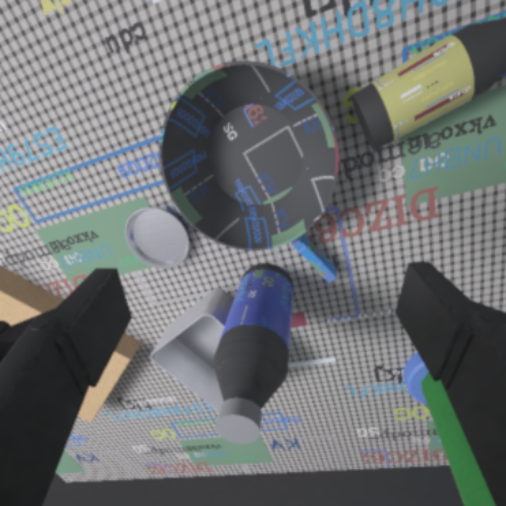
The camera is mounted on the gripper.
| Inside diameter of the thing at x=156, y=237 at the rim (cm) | 6.7 |
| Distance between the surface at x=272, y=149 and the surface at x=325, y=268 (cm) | 12.2 |
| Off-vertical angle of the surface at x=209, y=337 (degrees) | 90 |
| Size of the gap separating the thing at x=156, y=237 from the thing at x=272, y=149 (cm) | 4.3 |
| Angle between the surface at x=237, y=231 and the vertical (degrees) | 26 |
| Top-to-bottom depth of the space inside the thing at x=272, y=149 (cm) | 4.7 |
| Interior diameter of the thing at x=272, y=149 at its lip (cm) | 13.5 |
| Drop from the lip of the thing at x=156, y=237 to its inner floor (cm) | 0.8 |
